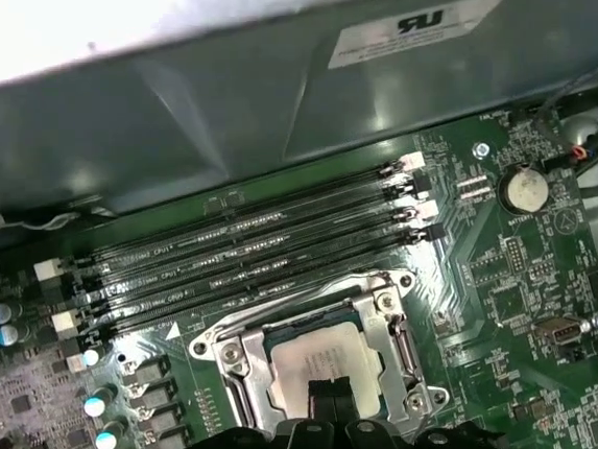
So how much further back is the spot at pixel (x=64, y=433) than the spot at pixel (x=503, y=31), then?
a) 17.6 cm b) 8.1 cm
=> b) 8.1 cm
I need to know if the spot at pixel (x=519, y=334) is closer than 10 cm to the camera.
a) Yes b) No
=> b) No
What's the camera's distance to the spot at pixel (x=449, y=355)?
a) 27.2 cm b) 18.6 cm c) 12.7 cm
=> b) 18.6 cm
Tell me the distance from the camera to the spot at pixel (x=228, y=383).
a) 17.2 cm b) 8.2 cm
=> a) 17.2 cm
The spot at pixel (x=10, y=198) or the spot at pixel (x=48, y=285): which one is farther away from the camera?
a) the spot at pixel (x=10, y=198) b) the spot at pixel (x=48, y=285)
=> b) the spot at pixel (x=48, y=285)
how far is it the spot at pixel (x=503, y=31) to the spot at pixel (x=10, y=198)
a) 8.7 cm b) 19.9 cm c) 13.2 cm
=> c) 13.2 cm
